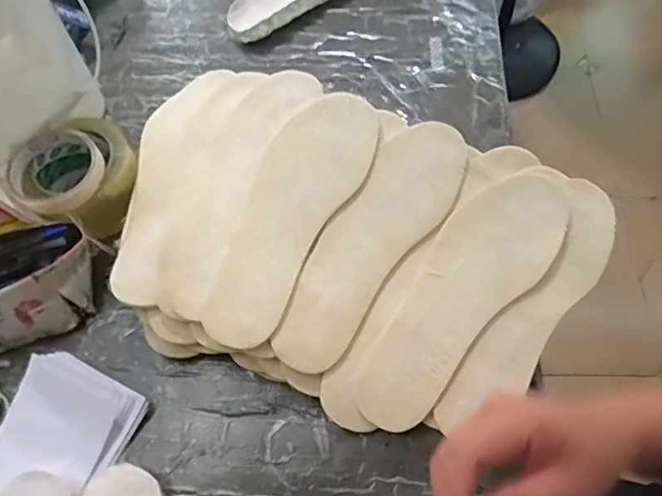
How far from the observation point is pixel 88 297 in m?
0.48

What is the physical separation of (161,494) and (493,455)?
0.27 meters

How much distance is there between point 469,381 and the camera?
0.40m

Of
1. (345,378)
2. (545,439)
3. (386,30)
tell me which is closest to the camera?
(545,439)

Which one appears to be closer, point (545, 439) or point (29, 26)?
point (545, 439)

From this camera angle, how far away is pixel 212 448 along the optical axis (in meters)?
0.41

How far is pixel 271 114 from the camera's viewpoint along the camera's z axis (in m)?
0.49

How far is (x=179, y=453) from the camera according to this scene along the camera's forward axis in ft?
1.36

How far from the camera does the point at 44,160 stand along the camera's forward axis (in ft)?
1.68

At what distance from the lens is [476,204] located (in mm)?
458

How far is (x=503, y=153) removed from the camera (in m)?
0.50

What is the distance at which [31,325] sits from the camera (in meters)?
0.45

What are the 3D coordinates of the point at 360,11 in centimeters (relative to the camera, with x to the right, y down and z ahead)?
(3.7, -29.0, 64.1)

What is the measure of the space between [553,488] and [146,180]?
43.3 cm

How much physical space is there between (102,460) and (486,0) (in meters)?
0.65

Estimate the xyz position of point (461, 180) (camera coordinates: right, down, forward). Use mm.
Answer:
(122, -62, 470)

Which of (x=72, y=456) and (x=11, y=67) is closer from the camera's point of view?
(x=72, y=456)

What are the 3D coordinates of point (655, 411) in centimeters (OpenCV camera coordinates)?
(20.2, 10.2, 29.8)

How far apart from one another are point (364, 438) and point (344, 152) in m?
0.26

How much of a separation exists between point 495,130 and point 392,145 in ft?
0.43

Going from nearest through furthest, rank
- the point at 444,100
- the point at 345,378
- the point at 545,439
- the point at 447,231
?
the point at 545,439
the point at 345,378
the point at 447,231
the point at 444,100

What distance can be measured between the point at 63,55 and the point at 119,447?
1.269ft

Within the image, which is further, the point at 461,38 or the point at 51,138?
the point at 461,38
